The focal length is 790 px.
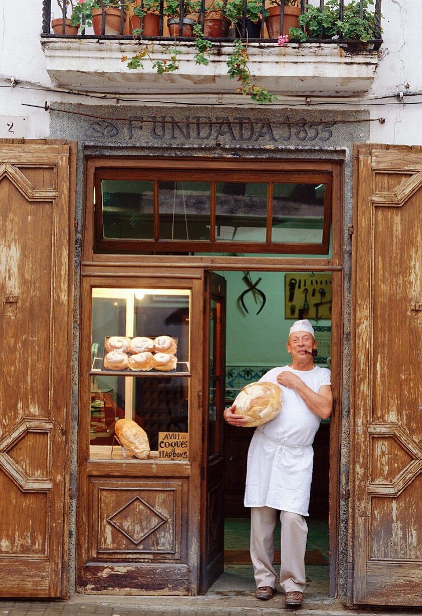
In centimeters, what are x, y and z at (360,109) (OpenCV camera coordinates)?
(121, -161, 637)

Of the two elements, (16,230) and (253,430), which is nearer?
(16,230)

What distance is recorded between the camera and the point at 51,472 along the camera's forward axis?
6117 mm

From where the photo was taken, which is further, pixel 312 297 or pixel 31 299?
pixel 312 297

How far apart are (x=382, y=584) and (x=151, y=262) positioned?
3103 mm

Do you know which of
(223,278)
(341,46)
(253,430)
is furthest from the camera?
(253,430)

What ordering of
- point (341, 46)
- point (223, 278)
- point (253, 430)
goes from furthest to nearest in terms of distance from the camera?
1. point (253, 430)
2. point (223, 278)
3. point (341, 46)

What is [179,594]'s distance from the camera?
6.29 meters

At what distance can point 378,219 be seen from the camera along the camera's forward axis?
6.16 m

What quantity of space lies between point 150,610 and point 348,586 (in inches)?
60.7

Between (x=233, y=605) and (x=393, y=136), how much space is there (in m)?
3.93

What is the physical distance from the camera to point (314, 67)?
599cm

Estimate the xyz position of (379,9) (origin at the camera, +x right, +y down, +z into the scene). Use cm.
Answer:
(131, -231, 610)

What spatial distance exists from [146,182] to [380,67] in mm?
2120

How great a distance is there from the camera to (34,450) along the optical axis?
242 inches

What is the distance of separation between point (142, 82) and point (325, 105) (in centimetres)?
148

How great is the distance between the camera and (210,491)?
6629 millimetres

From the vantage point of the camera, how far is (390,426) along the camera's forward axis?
240 inches

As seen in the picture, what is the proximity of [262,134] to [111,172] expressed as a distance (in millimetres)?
1284

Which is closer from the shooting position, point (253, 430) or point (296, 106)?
point (296, 106)

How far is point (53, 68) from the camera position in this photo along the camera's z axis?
6016 mm

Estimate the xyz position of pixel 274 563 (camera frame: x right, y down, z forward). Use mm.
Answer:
(596, 2398, 7391)

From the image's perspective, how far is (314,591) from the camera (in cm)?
653
